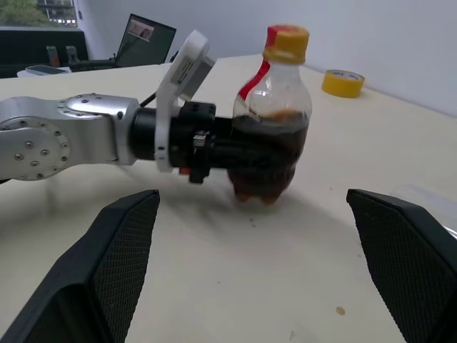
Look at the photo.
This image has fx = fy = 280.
Range to the bottle? 21.9 centimeters.
Range to the yellow cap located at (286, 46)? 19.9 centimeters.
Range to the yellow tape roll? 57.8 centimeters.
Can I get the width of the yellow tape roll? 8.1 centimeters.
Edge to edge, how wide is the yellow cap located at (286, 46)? 3.0 centimeters.
